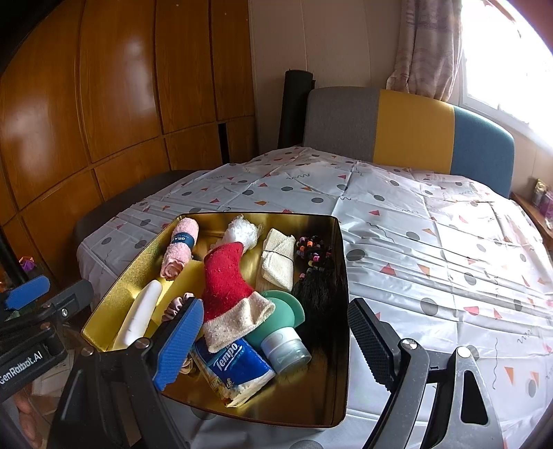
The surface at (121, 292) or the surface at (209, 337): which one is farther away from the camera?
The surface at (121, 292).
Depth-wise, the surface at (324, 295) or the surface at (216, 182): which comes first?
The surface at (324, 295).
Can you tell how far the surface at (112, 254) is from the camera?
Approx. 35.7cm.
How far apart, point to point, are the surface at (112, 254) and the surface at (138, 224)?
Approx. 12.0cm.
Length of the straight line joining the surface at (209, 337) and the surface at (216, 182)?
Approx. 54.3cm.
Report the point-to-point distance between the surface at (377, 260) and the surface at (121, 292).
Approx. 37.6cm.
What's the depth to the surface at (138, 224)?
Approx. 45.3cm.
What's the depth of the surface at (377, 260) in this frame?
Approx. 30.1cm.
